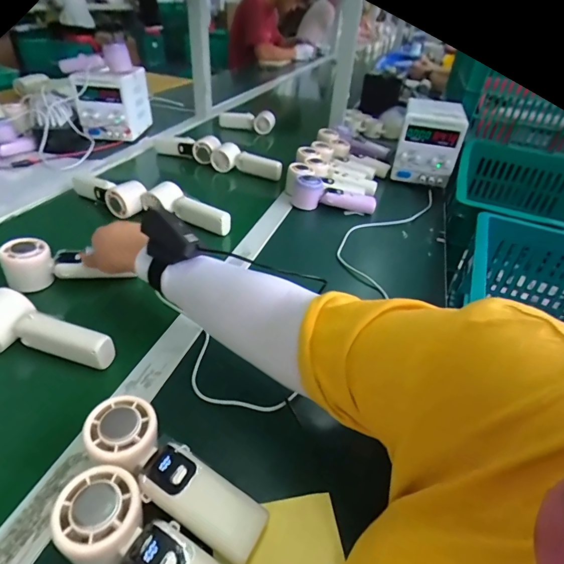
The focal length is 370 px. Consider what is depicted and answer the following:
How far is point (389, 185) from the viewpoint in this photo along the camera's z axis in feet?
2.92

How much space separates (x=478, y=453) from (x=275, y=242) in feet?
1.63

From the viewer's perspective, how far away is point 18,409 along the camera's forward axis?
40.6 cm

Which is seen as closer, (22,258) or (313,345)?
(313,345)

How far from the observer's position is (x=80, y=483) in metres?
0.27

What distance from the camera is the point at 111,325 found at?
20.43 inches

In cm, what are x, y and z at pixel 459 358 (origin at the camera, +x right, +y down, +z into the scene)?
(9.5, 4.1, 19.9)

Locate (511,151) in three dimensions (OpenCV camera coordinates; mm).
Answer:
(563, -321, 912)

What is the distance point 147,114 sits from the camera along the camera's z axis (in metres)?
1.07

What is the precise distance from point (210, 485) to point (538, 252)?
65.5 cm

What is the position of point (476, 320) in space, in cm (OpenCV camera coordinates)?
(11.0, 2.2, 20.9)

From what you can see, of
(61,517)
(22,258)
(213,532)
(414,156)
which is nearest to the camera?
(61,517)

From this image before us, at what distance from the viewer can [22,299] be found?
0.43 metres

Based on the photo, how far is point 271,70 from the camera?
2574 mm

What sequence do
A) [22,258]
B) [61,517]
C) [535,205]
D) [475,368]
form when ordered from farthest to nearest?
1. [535,205]
2. [22,258]
3. [61,517]
4. [475,368]

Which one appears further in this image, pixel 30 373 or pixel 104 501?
pixel 30 373

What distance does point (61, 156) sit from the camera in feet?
2.92

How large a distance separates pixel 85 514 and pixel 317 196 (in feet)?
2.02

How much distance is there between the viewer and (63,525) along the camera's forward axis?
248 mm

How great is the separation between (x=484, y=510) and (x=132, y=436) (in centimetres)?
25.1

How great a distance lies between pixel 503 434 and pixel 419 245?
0.51m

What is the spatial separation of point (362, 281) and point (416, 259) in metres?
0.14

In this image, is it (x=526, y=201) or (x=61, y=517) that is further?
(x=526, y=201)
